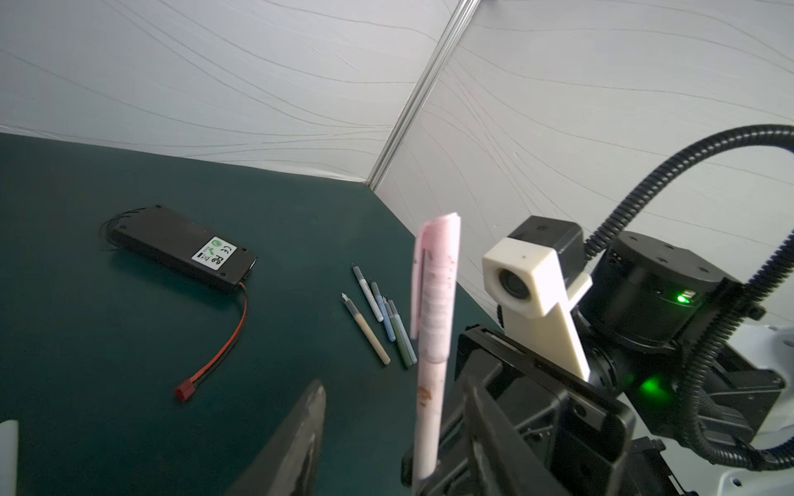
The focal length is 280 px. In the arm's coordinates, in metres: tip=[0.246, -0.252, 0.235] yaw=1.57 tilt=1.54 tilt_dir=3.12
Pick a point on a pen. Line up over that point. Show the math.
Pen: at (434, 335)
Spot straight below the gripper: below the image
Error right in the image: about 0.011 m
Error up in the image: about 0.019 m
Image right, in the arm's axes = (cos(yaw), sin(yaw)) = (cos(1.57), sin(1.57)) = (0.001, 1.000)
Image up, in the arm's axes = (-sin(yaw), cos(yaw)) = (-1.000, 0.001)
Move = error right * image right + error up * image up = 0.011 * (0.001, 1.000) + 0.019 * (-1.000, 0.001) = (-0.019, 0.011) m
Goal = tip + move = (0.246, -0.252) + (-0.019, 0.011) = (0.227, -0.241) m
Length of the move = sqrt((-0.019)^2 + 0.011^2) = 0.022 m
Lined up to begin with (within 0.02 m)? 0.022 >= 0.02, so no
